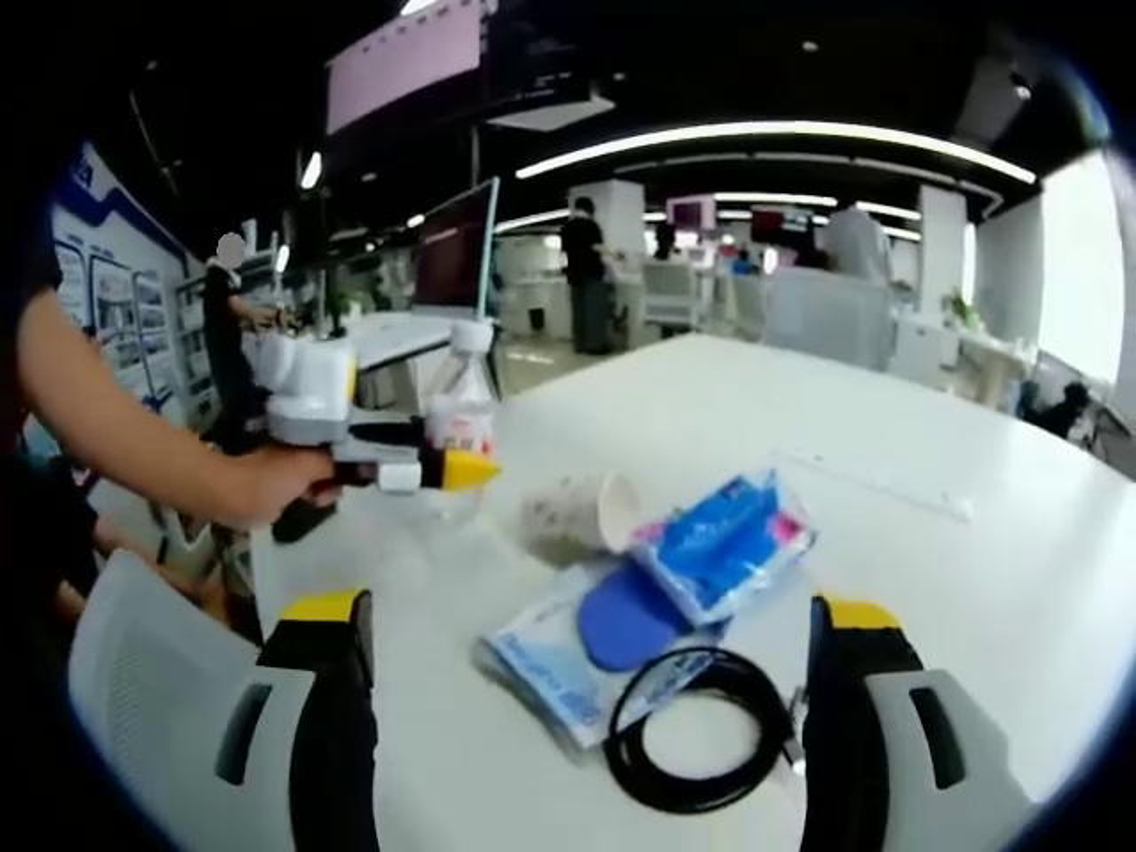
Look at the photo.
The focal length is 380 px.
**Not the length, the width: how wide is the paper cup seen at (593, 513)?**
2.1 in

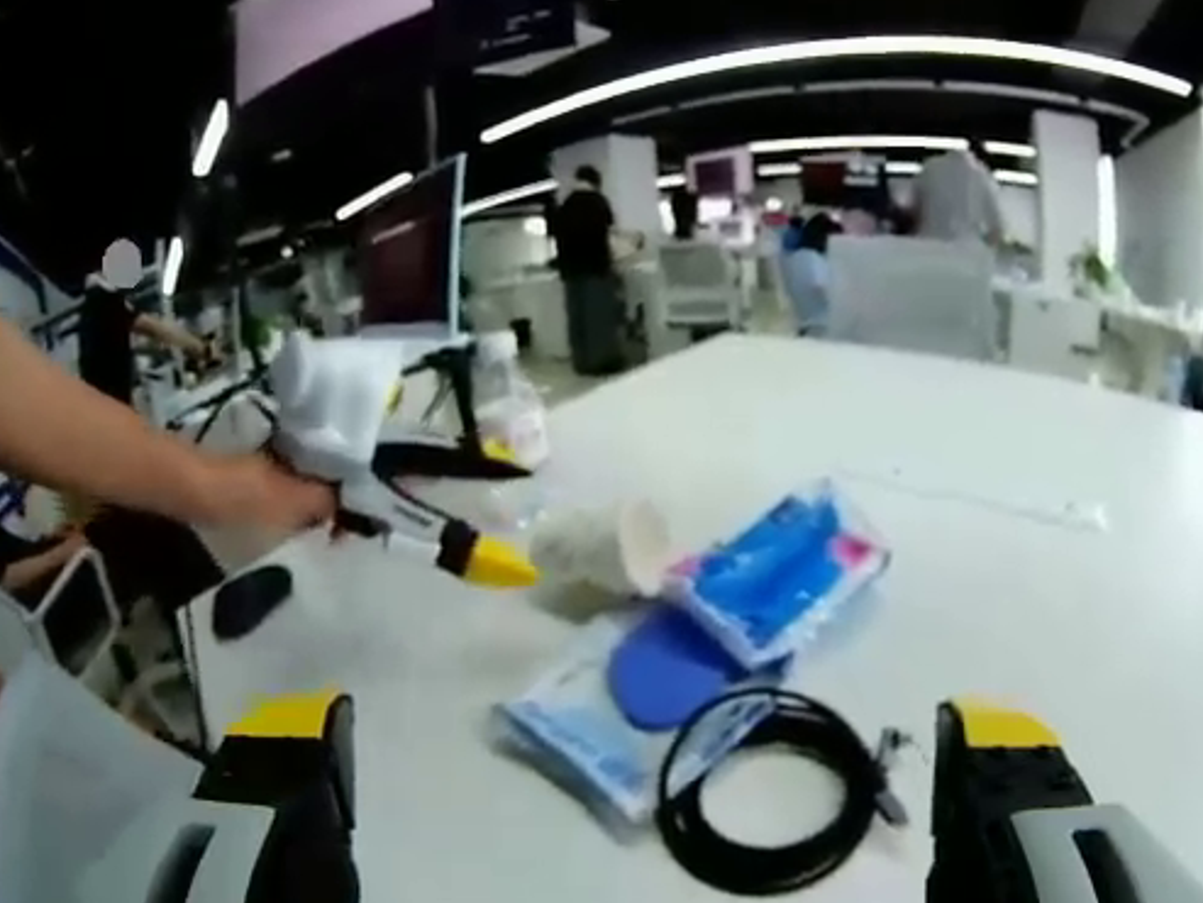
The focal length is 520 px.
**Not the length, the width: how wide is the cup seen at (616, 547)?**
2.1 in

